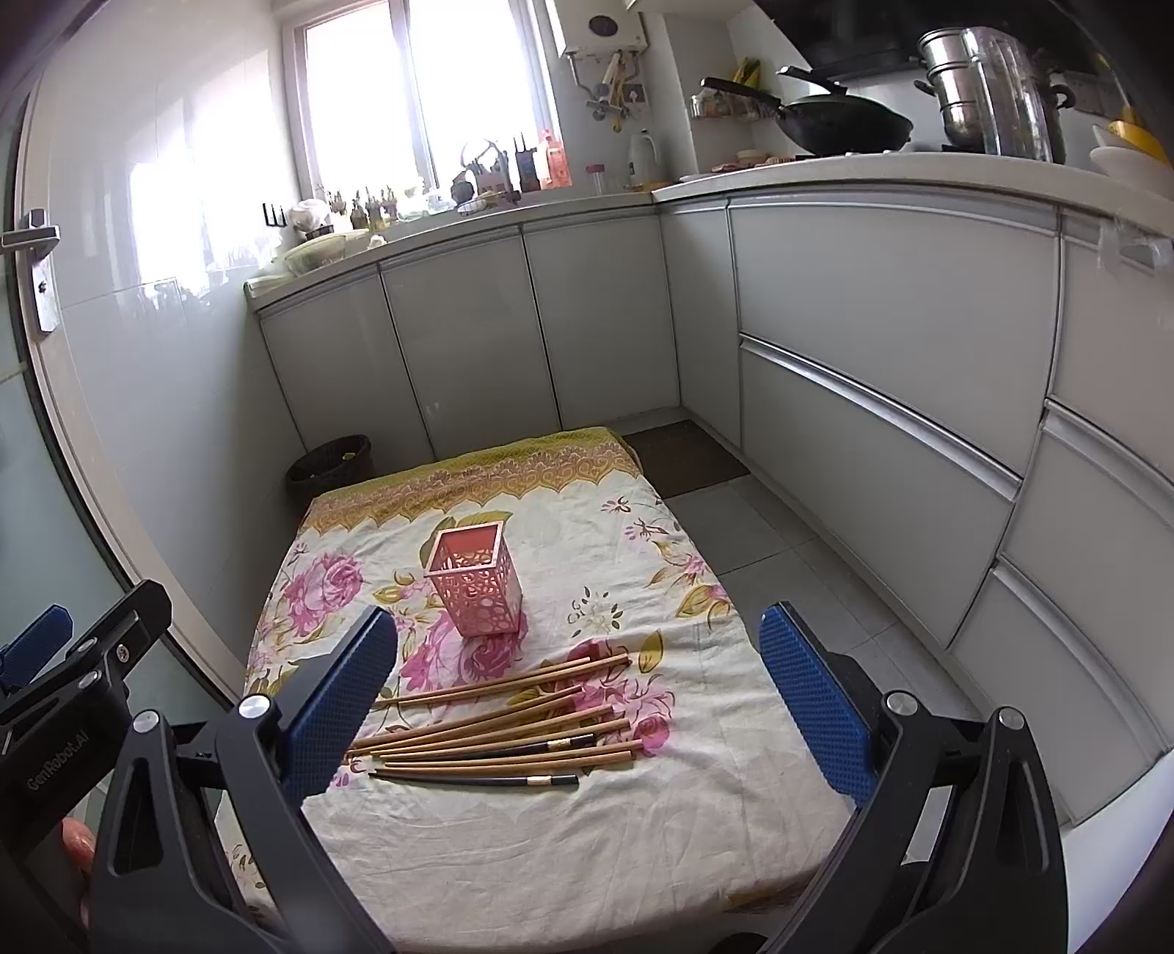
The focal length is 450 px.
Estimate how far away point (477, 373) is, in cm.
126.3
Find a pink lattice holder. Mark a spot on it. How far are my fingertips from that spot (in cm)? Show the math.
Where the fingertips would meet: pixel (582, 610), depth ≈ 12.9 cm
Pink lattice holder: pixel (470, 568), depth ≈ 42.7 cm
Forward = object depth − fingertip depth = 42.7 − 12.9 = 29.8 cm
Right of the fingertips ≈ -10.6 cm
Down from the fingertips ≈ 4.4 cm
Straight-line distance = √(forward² + right² + down²) = √(29.8² + (-10.6)² + 4.4²) = 31.9 cm
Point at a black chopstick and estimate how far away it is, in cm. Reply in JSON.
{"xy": [389, 776], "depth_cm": 33.0}
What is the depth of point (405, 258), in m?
1.05
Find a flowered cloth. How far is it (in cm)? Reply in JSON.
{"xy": [723, 813], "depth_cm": 26.5}
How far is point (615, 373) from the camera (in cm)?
136.6
